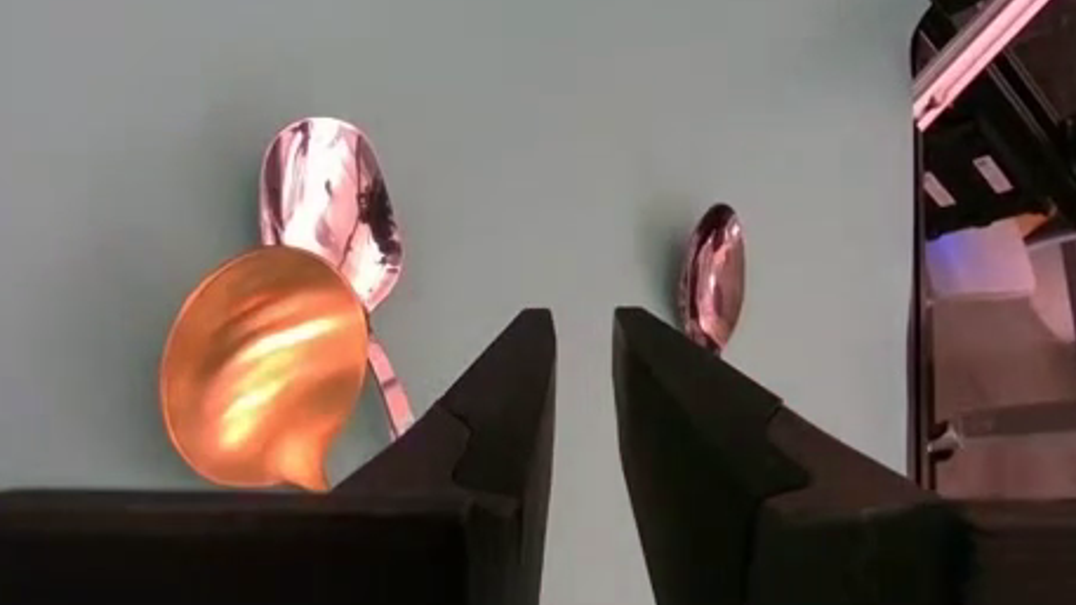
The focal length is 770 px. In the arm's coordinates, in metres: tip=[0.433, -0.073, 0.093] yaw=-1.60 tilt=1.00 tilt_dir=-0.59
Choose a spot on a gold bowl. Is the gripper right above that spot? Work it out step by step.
Gold bowl: pixel (267, 366)
Where the gripper would land: (329, 412)
Gap right in the image ≈ -0.016 m
Gap up in the image ≈ 0.007 m
Image right, in the arm's axes = (cos(yaw), sin(yaw)) = (cos(-1.60), sin(-1.60)) = (-0.029, -1.000)
Image up, in the arm's axes = (-sin(yaw), cos(yaw)) = (1.000, -0.029)
Move = gap right · image right + gap up · image up = -0.016 · (-0.029, -1.000) + 0.007 · (1.000, -0.029) = (0.007, 0.016) m
Goal = tip + move = (0.433, -0.073) + (0.007, 0.016) = (0.440, -0.057) m
Length of the move = √(0.007² + 0.016²) = 0.017 m
Lined up (within 0.02 m)? 0.017 < 0.02, so yes
